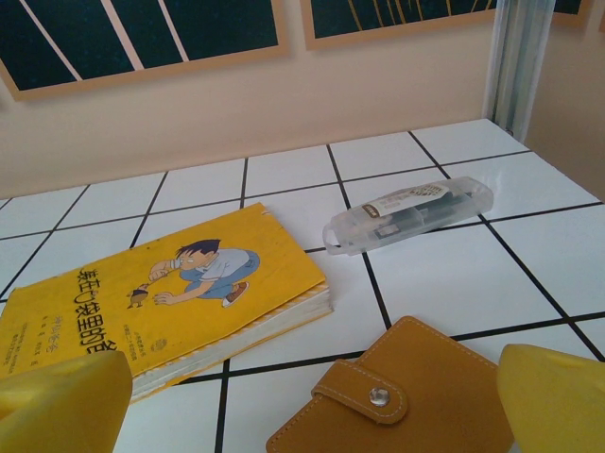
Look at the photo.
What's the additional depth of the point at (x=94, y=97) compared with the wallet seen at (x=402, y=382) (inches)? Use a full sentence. The difference in camera distance, the point at (x=94, y=97) minus the wallet seen at (x=402, y=382), is 10.3 in.
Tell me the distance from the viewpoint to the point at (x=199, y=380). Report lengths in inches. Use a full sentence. The distance between the lens and the point at (x=199, y=380) is 8.5 in.
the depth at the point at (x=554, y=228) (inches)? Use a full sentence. Along the camera's viewing axis, the point at (x=554, y=228) is 10.9 in out.
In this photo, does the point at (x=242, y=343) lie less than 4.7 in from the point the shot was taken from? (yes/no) No
